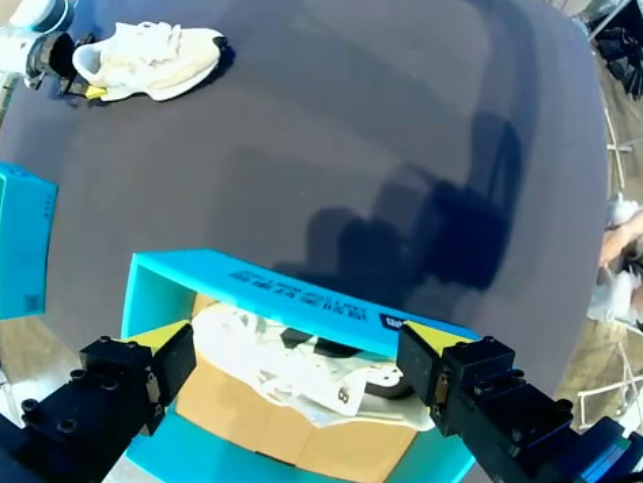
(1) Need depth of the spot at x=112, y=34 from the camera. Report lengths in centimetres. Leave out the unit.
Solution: 39
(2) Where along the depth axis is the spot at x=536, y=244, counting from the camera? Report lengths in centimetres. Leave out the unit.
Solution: 32
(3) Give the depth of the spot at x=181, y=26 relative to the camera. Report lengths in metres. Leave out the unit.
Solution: 0.37
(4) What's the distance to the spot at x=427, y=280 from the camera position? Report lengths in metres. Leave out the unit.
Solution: 0.33
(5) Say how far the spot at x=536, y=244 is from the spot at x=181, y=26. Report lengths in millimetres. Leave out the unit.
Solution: 682
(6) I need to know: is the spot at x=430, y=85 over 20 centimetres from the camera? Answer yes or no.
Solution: Yes.
